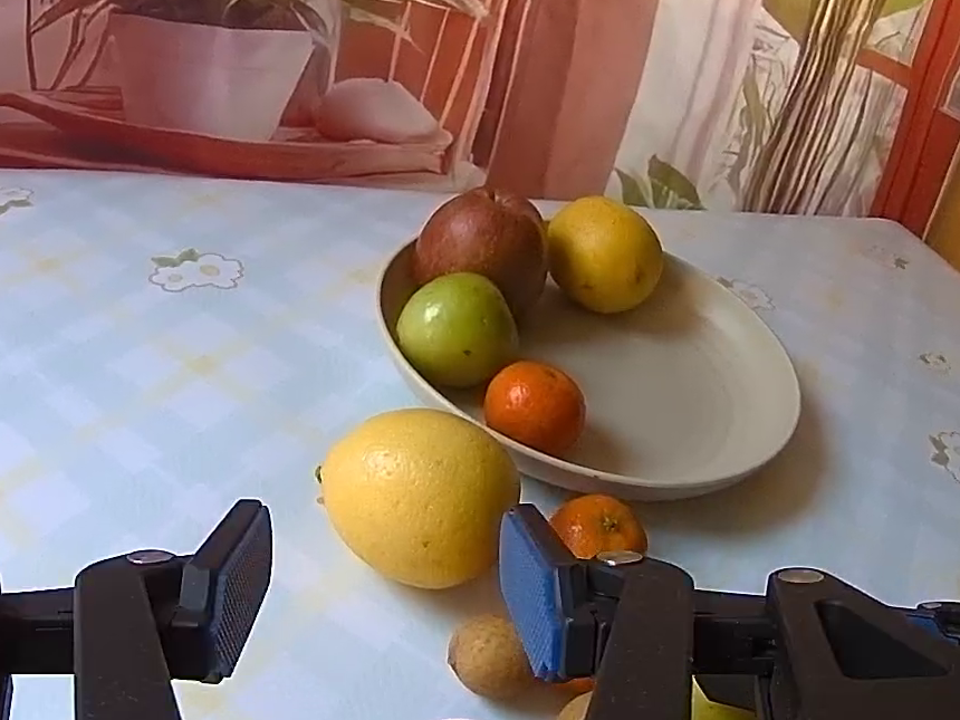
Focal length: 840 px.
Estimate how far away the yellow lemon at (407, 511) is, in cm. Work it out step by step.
True size: about 5.2 cm
Endpoints: (383, 575), (446, 413)
Size in the image = sqrt((446 - 383)^2 + (575 - 413)^2) = 174 px
Distance from the camera = focal length * true size / size in the image = 840 * 5.2 / 174 = 25.1 cm
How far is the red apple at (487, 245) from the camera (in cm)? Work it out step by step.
True size: about 5.6 cm
Endpoints: (425, 224), (544, 265)
Size in the image = sqrt((544 - 425)^2 + (265 - 224)^2) = 126 px
Distance from the camera = focal length * true size / size in the image = 840 * 5.6 / 126 = 37.3 cm
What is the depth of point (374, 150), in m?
0.604
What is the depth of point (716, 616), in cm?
9.1
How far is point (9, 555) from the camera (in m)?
0.245
